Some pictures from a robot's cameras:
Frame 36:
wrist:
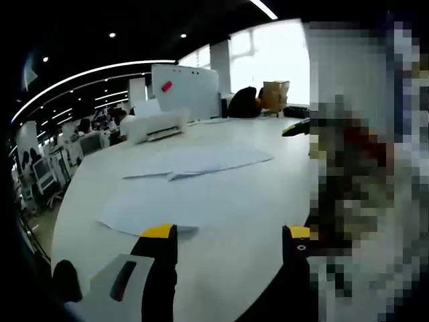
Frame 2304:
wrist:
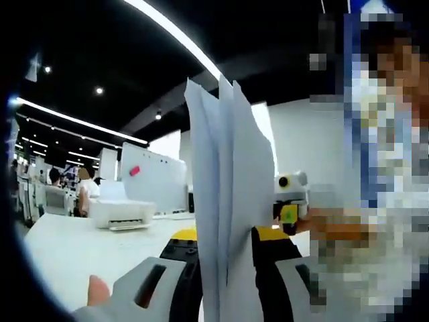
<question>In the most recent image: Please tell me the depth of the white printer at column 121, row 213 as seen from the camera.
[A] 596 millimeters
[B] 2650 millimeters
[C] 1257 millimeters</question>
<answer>A</answer>
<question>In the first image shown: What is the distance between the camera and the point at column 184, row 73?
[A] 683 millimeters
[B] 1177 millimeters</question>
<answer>B</answer>
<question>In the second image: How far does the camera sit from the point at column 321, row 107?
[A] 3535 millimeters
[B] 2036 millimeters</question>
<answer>B</answer>
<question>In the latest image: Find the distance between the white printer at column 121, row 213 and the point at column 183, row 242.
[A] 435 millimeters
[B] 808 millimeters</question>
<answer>B</answer>
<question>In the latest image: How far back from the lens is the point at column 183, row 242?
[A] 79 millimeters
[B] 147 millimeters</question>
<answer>A</answer>
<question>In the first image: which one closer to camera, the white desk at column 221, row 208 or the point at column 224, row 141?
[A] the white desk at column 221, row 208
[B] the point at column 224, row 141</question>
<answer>A</answer>
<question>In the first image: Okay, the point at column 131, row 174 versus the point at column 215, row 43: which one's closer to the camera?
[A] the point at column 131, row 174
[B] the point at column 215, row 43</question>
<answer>A</answer>
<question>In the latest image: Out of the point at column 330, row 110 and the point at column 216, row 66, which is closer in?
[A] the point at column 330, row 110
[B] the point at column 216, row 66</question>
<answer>B</answer>
